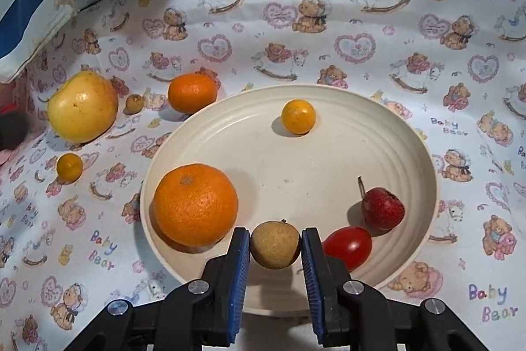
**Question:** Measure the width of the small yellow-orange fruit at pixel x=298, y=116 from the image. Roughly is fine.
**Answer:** My estimate is 3 centimeters.

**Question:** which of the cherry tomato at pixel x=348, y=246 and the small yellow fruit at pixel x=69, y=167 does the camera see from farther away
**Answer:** The small yellow fruit sits farther back.

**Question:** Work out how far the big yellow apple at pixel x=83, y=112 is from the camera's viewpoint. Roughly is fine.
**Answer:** 23 centimeters from the camera.

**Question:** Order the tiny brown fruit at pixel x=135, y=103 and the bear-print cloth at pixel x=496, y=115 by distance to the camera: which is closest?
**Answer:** That's the bear-print cloth.

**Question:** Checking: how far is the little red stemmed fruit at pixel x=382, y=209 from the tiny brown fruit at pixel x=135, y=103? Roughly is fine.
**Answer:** Roughly 29 centimeters.

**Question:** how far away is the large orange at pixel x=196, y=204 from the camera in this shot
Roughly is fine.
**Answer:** About 13 centimeters.

